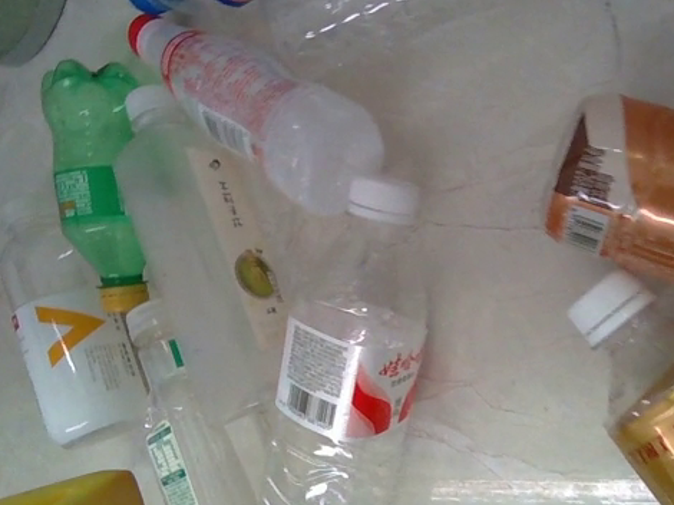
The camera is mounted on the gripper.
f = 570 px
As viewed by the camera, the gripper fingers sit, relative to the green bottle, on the right.
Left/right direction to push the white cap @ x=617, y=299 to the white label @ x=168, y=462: left.
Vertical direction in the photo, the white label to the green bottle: up.
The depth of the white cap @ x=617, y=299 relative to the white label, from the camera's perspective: closer.
